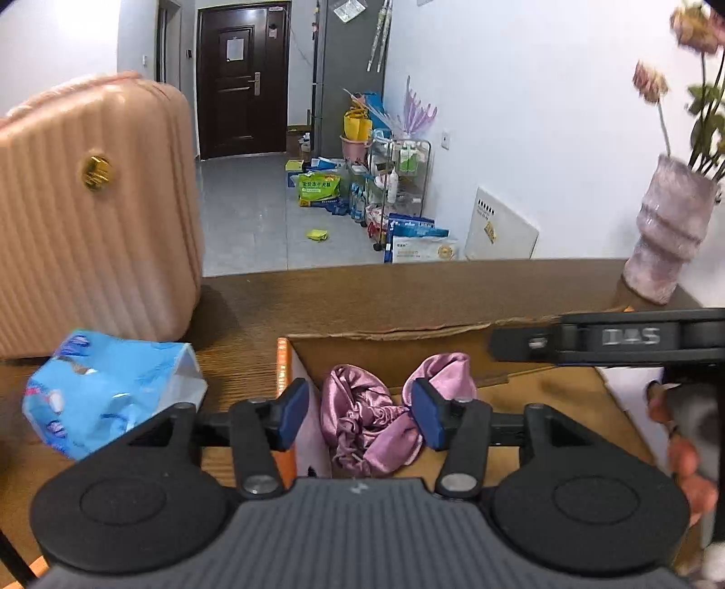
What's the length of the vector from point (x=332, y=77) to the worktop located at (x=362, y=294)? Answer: Approx. 258.0 centimetres
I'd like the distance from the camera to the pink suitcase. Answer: Approx. 17.5 centimetres
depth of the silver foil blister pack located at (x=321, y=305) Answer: Not found
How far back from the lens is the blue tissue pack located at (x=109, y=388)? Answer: Approx. 16.9 centimetres
